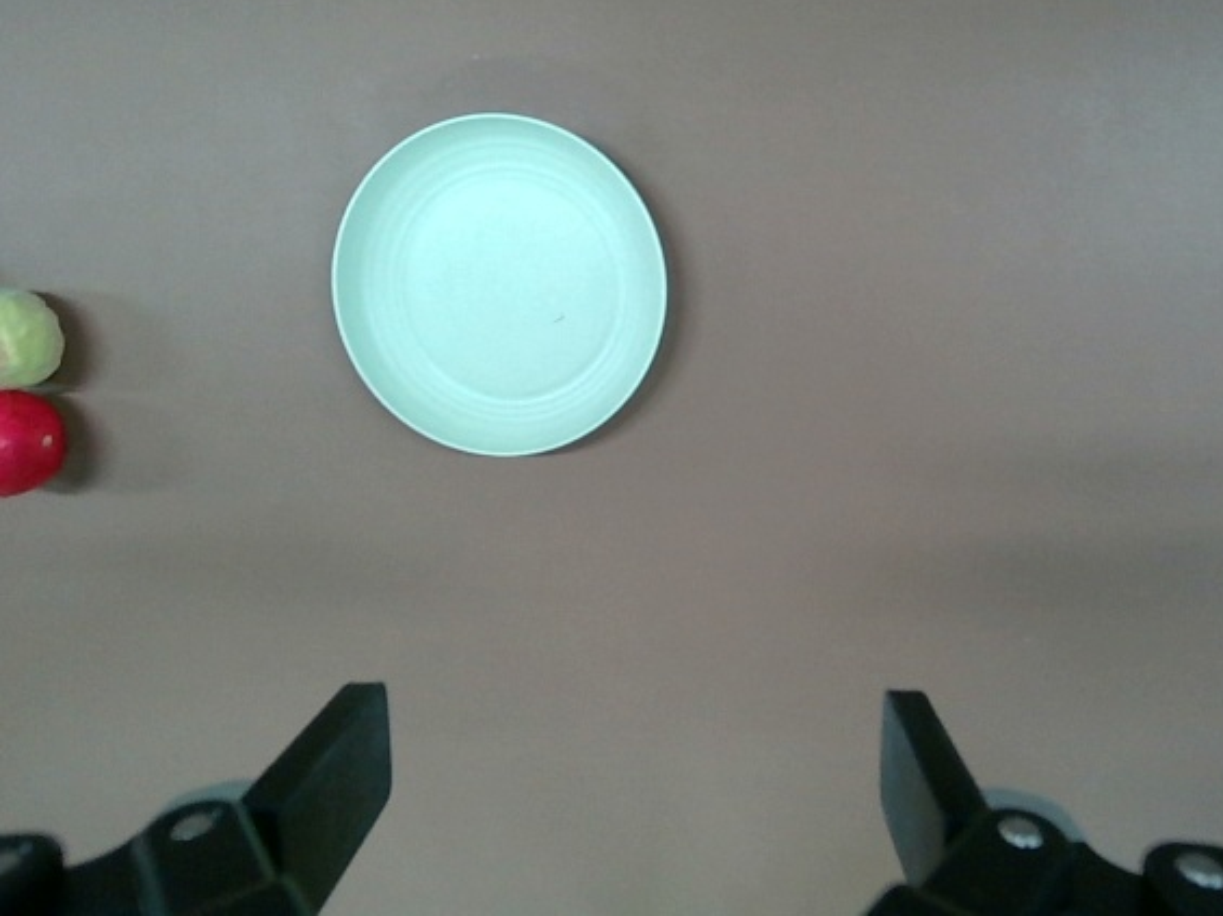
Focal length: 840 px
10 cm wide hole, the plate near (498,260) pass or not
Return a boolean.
false
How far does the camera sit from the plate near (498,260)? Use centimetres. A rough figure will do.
57
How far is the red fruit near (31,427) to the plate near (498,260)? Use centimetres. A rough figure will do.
35
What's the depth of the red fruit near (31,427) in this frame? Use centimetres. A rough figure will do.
58
